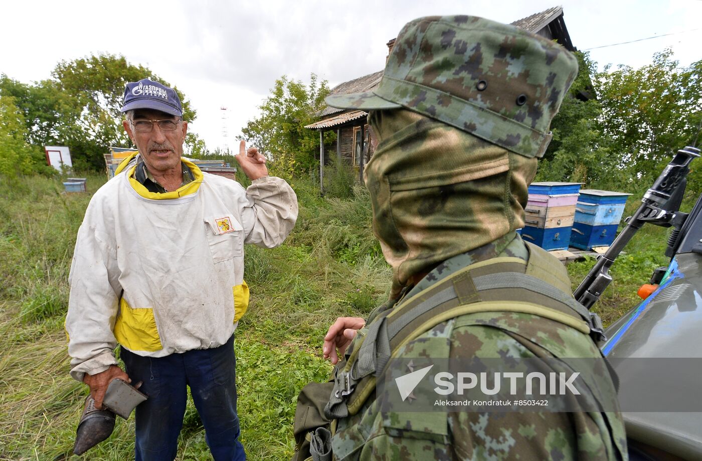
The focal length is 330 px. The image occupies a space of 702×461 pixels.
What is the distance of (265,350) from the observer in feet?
12.5

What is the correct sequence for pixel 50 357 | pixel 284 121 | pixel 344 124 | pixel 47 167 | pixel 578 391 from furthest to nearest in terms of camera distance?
pixel 47 167 → pixel 284 121 → pixel 344 124 → pixel 50 357 → pixel 578 391

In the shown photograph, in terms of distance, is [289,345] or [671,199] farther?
[289,345]

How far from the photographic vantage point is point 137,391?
183 cm

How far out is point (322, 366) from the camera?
3.54 m

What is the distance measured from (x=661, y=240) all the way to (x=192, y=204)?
32.6 feet

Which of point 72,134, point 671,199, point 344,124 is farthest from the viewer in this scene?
point 72,134

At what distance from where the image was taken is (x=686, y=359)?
136 cm

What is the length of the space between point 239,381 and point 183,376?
149 centimetres

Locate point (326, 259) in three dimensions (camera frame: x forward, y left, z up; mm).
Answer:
(6160, 469, -550)

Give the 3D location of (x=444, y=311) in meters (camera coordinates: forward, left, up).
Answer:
(0.80, -0.23, -0.20)

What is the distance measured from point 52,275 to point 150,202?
4.52 metres

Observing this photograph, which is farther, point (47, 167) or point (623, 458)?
point (47, 167)

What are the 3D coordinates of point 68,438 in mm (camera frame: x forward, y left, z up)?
(2633, 2279, -1677)

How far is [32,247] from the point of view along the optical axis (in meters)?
5.50

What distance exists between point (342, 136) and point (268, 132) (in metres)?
4.74

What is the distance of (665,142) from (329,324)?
1697 centimetres

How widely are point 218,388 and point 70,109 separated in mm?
29222

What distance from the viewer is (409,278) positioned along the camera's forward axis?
1001 mm

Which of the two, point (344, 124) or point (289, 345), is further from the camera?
point (344, 124)

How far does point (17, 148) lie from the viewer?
13430 mm

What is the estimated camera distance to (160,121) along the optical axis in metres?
2.09

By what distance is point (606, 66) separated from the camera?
14.3 metres
